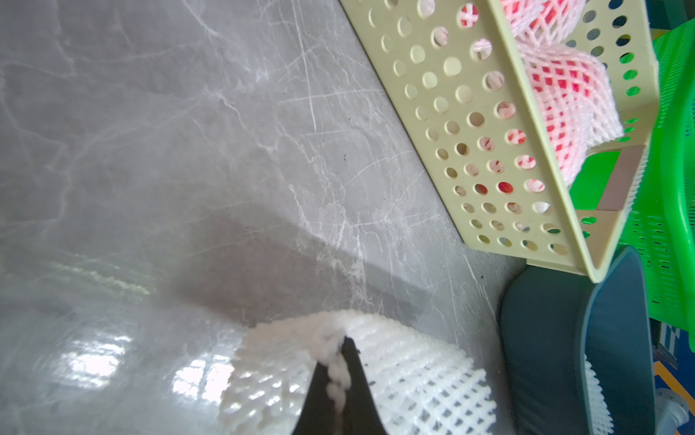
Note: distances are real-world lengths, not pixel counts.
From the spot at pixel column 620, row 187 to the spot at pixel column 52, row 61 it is 33.1 centimeters.
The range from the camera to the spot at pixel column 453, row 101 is 13.6 centimeters.
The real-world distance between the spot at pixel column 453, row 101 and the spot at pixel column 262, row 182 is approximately 11.4 centimeters.
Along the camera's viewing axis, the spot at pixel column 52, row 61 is 9.5 centimeters out.
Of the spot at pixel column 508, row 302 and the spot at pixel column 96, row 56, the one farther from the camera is the spot at pixel column 508, row 302.
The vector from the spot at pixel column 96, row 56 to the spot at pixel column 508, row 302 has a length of 32.7 centimeters.
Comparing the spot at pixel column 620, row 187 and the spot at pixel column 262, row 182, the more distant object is the spot at pixel column 620, row 187.
